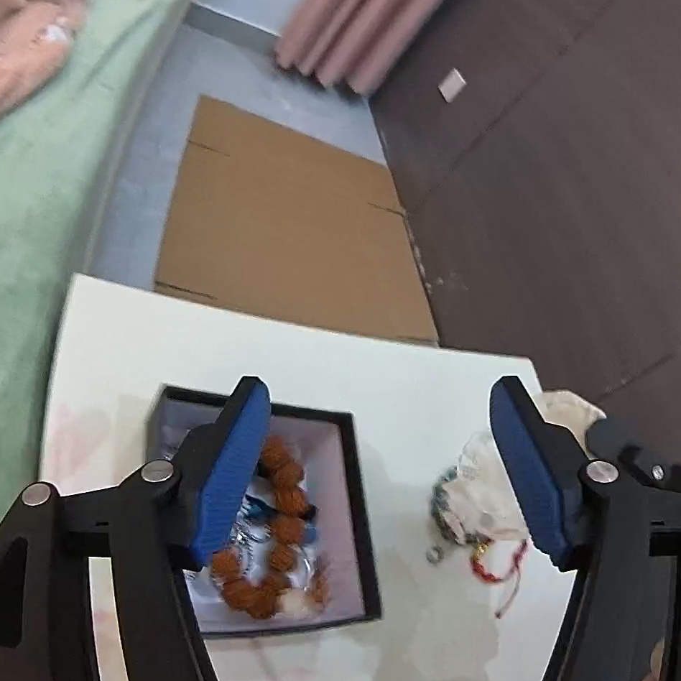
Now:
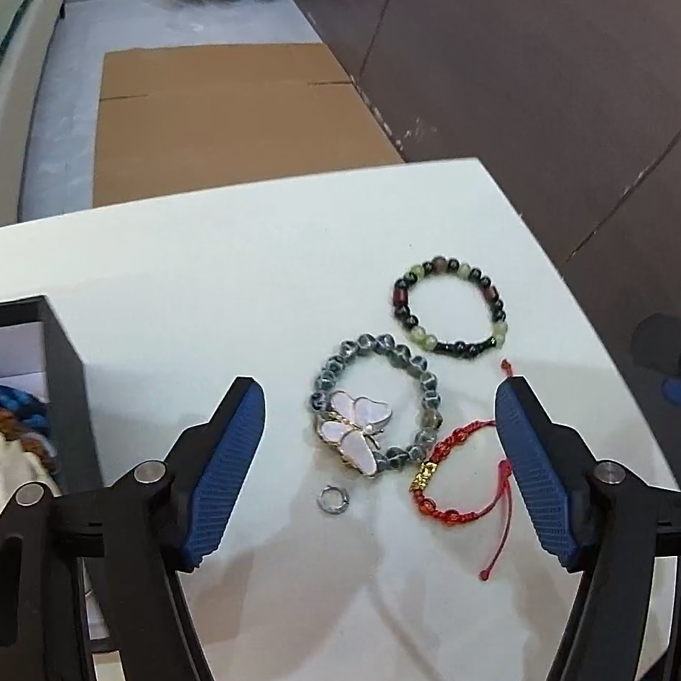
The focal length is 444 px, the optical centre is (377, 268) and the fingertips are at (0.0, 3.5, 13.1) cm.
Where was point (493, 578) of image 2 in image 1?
[502, 619]
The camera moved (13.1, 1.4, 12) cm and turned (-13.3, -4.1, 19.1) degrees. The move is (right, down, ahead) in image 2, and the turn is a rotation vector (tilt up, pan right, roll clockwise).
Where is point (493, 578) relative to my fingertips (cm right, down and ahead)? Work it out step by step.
In image 1: (502, 619)
Lens distortion: too large to triangulate
Depth by eye ~ 16.0 cm
Right of the camera ~ 5.3 cm
Down from the camera ~ 14.1 cm
From the fingertips = (right, down, depth) - fingertips = (5.3, 14.1, 16.0) - (0.0, 3.5, 13.1) = (5.3, 10.6, 2.9) cm
Between the fingers? no
